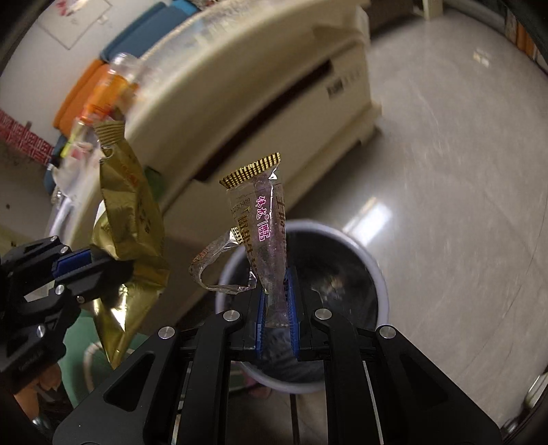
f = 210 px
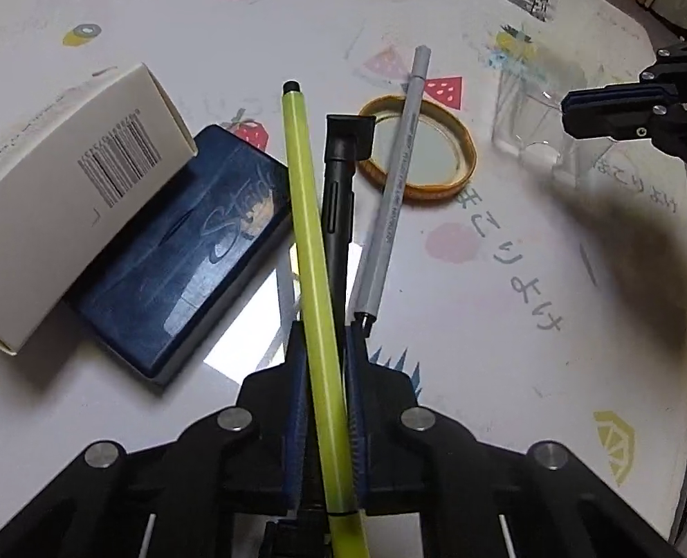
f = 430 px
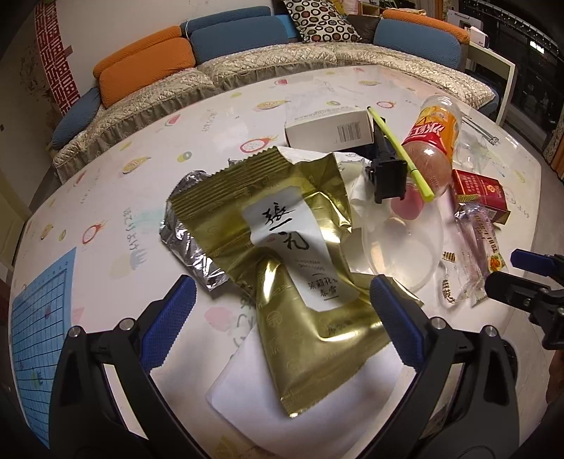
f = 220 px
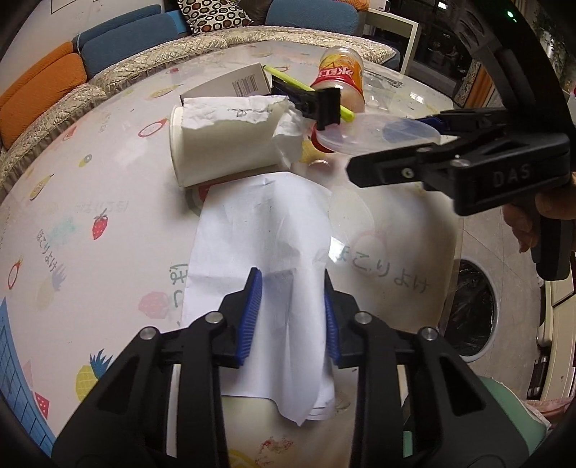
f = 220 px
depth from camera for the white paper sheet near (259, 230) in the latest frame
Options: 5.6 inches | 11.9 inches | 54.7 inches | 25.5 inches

5.6 inches

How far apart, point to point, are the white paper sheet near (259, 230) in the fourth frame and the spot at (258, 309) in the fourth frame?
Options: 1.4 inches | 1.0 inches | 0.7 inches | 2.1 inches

2.1 inches

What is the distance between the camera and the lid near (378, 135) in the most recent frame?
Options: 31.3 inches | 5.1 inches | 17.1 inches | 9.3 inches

5.1 inches

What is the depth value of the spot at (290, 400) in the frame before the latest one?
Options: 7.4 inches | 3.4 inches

3.4 inches

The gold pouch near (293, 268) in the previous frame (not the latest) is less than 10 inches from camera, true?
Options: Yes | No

Yes

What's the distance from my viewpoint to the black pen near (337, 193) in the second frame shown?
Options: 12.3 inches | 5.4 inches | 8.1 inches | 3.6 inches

5.4 inches

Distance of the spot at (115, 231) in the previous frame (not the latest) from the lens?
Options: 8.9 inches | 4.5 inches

8.9 inches

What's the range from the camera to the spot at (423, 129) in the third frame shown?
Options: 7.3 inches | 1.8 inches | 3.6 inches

7.3 inches

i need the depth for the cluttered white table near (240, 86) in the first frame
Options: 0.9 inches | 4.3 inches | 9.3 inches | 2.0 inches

9.3 inches

